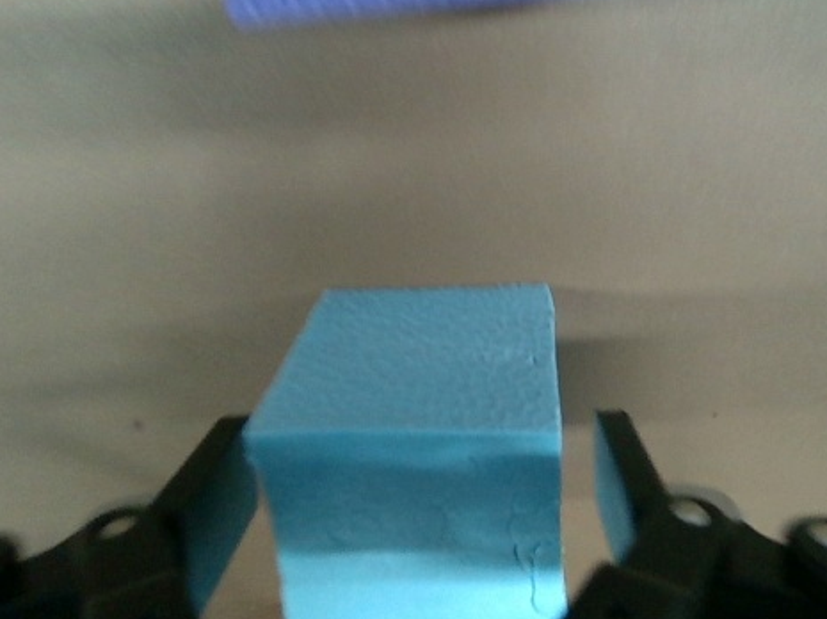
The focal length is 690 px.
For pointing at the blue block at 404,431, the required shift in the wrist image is up.
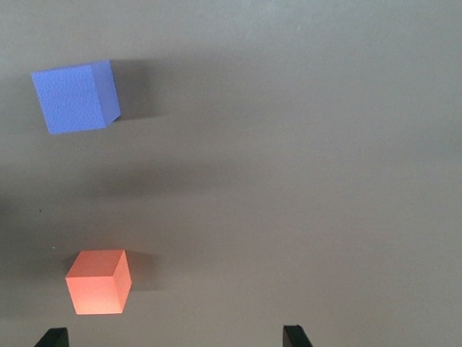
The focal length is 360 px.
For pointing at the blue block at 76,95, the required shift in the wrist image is up.
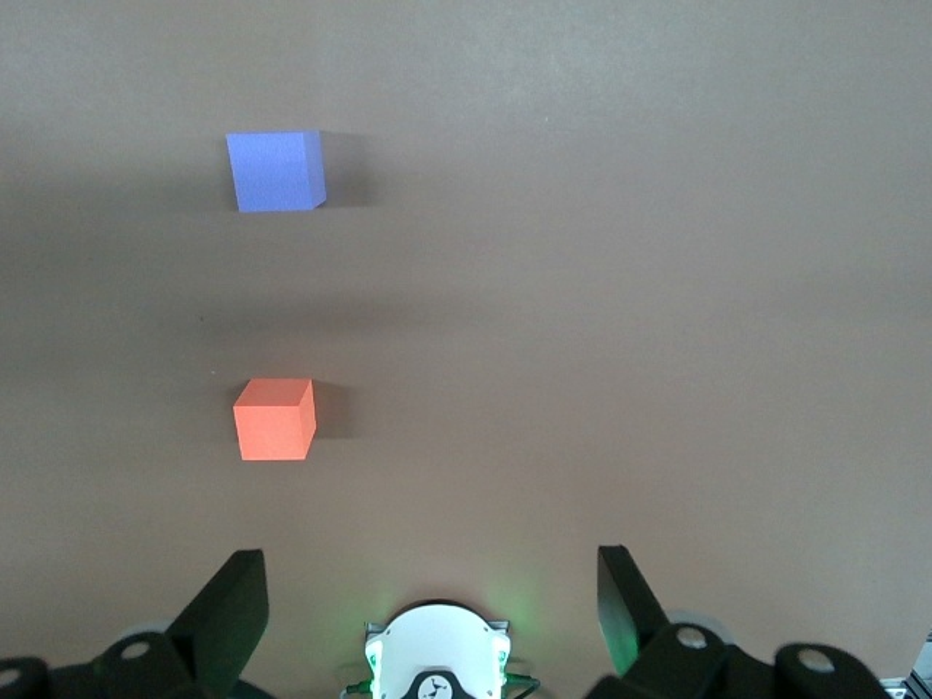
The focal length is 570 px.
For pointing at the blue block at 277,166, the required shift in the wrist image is up.
